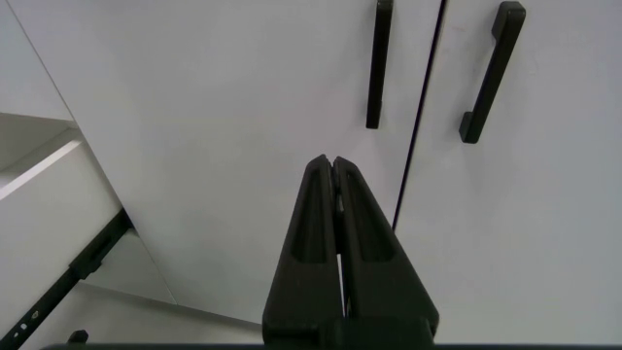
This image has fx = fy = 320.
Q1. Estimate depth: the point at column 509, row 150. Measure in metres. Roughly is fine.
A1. The point at column 509, row 150 sits about 0.30m away.

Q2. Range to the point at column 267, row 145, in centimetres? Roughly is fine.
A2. It's roughly 34cm from the lens.

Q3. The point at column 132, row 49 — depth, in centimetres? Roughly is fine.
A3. It's roughly 29cm from the lens.

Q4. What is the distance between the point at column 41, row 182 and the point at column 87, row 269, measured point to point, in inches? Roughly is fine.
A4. roughly 5in

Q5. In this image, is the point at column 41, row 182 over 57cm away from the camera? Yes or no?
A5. no

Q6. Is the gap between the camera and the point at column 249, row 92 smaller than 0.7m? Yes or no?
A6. yes

